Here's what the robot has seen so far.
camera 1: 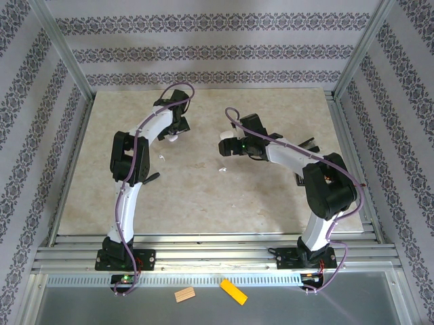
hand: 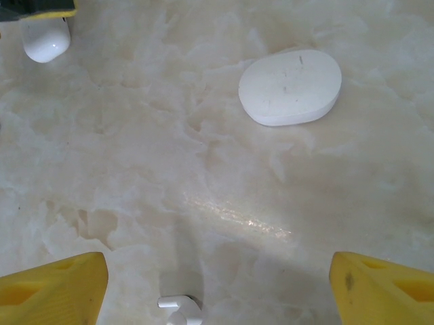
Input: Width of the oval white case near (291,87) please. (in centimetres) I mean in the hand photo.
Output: 5.8
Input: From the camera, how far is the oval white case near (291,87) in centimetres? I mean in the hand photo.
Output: 15.3
